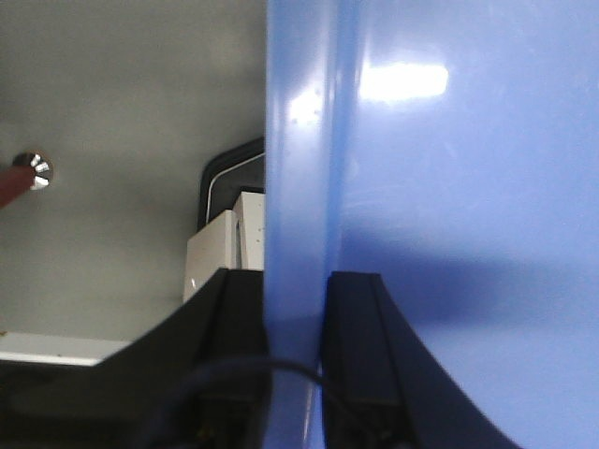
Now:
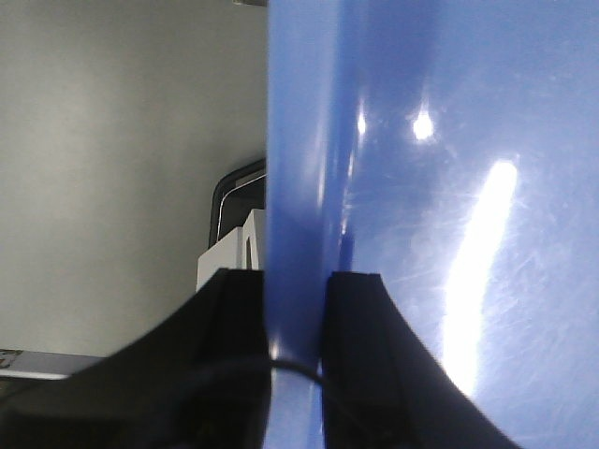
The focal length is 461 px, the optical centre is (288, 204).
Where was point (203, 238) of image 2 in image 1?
[191, 220]
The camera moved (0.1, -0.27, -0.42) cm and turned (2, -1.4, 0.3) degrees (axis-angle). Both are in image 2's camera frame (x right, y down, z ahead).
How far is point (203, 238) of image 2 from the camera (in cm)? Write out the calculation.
Same point in image 1: (191, 220)
Lens distortion: small
Without the rotation = (191, 220) rotated by (-2, 1.4, -0.3) degrees = (203, 236)
Parallax in y = 236 - 238 = -2 px, too small to triangulate
Depth by eye ≈ 112.2 cm
